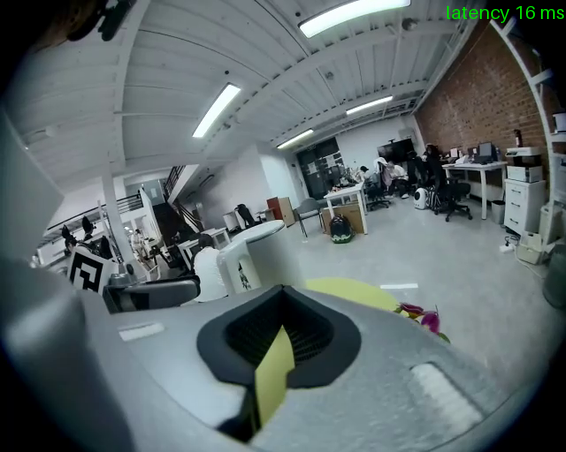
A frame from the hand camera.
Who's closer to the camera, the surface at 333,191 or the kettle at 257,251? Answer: kettle at 257,251
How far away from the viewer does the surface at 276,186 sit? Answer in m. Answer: 3.93
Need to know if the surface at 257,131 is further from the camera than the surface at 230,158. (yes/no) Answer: no
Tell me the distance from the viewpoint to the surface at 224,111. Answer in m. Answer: 1.89
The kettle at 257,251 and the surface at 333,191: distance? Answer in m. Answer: 2.25
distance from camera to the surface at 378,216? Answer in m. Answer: 2.39
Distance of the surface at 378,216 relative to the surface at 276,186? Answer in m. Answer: 2.81
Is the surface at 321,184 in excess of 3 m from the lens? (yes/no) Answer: yes
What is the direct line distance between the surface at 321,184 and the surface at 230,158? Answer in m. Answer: 3.23
